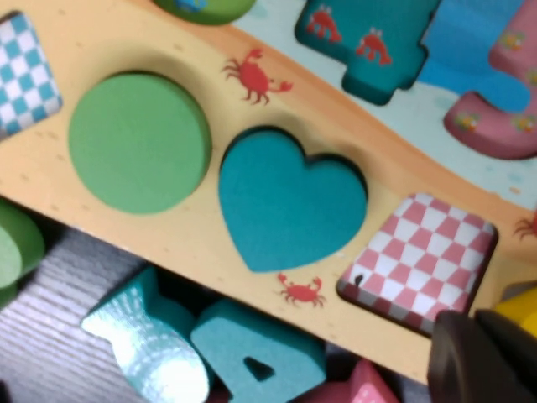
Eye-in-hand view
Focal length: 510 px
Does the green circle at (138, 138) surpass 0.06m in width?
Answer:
No
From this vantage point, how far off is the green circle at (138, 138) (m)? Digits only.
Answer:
0.12
